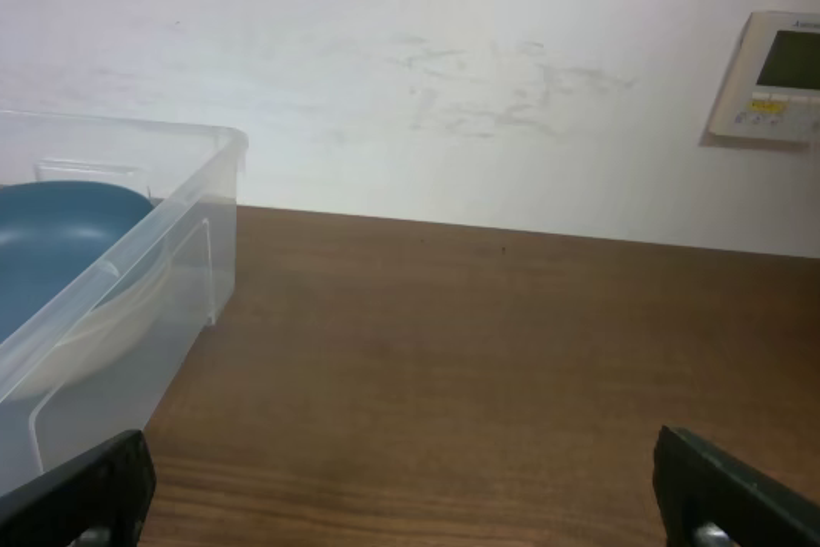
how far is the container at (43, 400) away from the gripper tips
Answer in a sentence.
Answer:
That's about 16.7 cm.
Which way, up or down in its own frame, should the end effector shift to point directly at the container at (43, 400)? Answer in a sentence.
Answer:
Go down.
